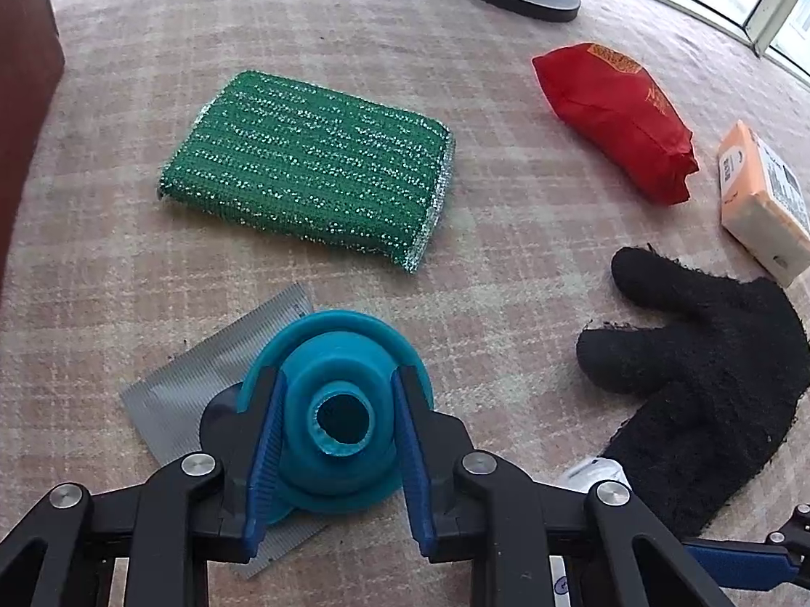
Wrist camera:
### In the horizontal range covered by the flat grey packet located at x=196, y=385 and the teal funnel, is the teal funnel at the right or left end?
right

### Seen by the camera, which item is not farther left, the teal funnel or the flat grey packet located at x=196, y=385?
the teal funnel

